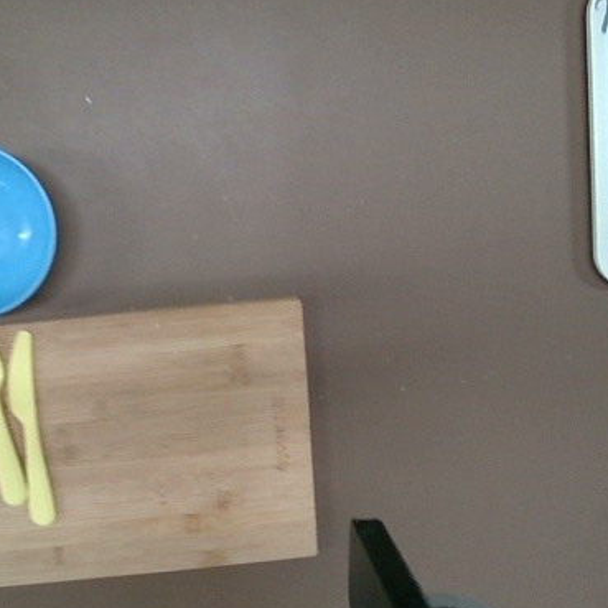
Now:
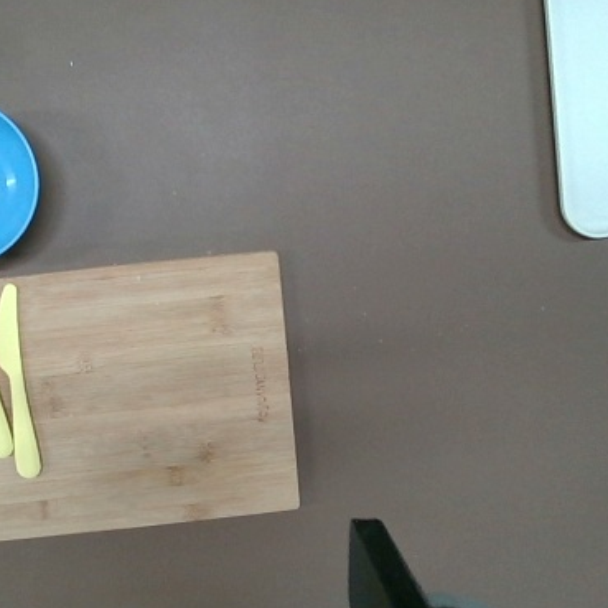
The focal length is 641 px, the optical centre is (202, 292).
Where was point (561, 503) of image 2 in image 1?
[579, 550]
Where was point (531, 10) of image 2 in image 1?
[572, 49]
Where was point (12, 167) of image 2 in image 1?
[26, 213]
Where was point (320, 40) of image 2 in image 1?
[350, 78]
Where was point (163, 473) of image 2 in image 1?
[180, 521]
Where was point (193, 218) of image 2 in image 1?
[214, 262]
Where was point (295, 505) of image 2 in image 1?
[313, 551]
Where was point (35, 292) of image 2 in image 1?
[50, 339]
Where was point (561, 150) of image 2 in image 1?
[596, 196]
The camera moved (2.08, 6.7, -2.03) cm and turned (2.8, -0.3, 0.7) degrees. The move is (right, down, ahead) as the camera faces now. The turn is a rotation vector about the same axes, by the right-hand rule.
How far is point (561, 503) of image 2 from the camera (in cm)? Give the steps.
In image 1: (579, 550)
Lens distortion: small
Without the rotation = (579, 550) rotated by (-2.8, 0.3, -0.7) degrees = (595, 583)
Parallax in y = 583 - 503 = 80 px
Pixels from centre = 583 - 292 = 291 px
Depth = (focal length * move down - pixels from centre * move ahead) / parallax = (641 * 6.7 - 291 * (-2.03)) / 80 = (4294.7 - (-590.73)) / 80 = 4885.43 / 80 = 61.1 cm
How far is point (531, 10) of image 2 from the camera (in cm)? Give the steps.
In image 1: (572, 49)
Lens distortion: small
Without the rotation = (572, 49) rotated by (-2.8, 0.3, -0.7) degrees = (567, 79)
Parallax in y = 79 - 10 = 69 px
Pixels from centre = 79 - 292 = -213 px
Depth = (focal length * move down - pixels from centre * move ahead) / parallax = (641 * 6.7 - (-213) * (-2.03)) / 69 = (4294.7 - 432.39) / 69 = 3862.31 / 69 = 56.0 cm
